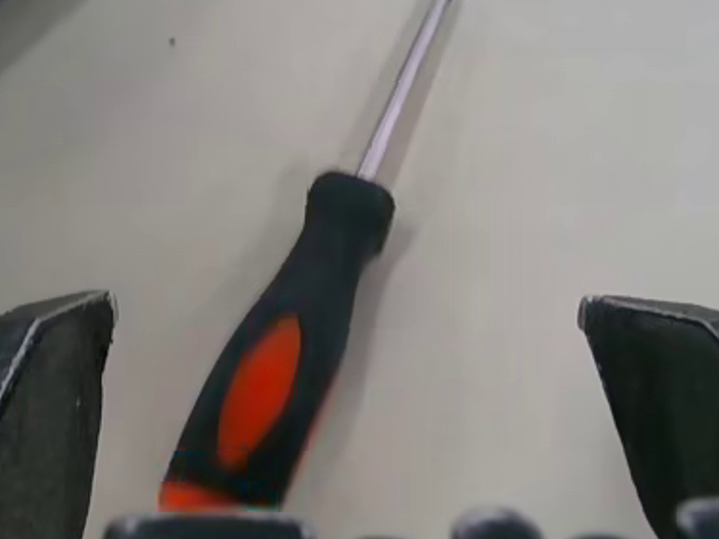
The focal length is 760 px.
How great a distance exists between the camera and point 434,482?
0.16 metres

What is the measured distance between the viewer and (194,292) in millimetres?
180

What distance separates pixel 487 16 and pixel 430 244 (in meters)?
0.09

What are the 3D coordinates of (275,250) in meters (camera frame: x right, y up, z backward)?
(-0.021, 0.005, -0.189)

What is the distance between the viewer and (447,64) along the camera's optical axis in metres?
0.23

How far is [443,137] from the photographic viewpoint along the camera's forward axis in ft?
0.71

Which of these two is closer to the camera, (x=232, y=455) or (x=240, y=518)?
(x=240, y=518)

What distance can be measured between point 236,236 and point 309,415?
2.36 inches

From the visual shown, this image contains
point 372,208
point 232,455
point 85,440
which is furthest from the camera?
point 372,208

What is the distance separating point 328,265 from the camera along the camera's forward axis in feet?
0.55

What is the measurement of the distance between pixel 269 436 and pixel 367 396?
1.40 inches

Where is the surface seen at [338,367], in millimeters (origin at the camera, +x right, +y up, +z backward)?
(-4, -20, -158)

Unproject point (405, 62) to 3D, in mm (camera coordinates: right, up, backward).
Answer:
(13, 62, -229)

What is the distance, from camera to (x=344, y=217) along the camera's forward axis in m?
0.18

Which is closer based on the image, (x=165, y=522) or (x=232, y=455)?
(x=165, y=522)

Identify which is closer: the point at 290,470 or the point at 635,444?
the point at 635,444

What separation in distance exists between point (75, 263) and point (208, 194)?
0.04 meters

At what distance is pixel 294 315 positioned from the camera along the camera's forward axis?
157mm

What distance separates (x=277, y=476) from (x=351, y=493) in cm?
2.5

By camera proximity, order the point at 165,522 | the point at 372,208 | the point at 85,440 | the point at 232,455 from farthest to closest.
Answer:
the point at 372,208, the point at 232,455, the point at 85,440, the point at 165,522

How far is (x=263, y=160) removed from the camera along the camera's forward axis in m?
0.20

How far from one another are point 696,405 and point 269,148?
5.80 inches

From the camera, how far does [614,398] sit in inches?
3.88
